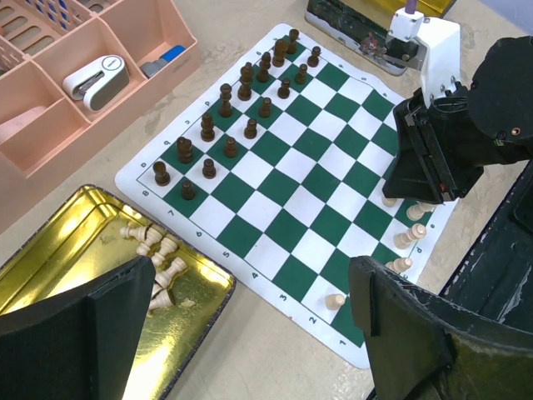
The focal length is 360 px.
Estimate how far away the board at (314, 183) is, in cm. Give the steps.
True size: about 33.2 cm
Edges: (199, 98), (423, 265)
Size in pixels = sqrt((423 - 199)^2 + (265 - 98)^2) = 279 px
Depth = focal length * true size / size in pixels = 360 * 33.2 / 279 = 42.8 cm
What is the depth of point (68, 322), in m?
0.084
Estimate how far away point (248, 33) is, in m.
0.499
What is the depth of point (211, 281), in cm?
35.8
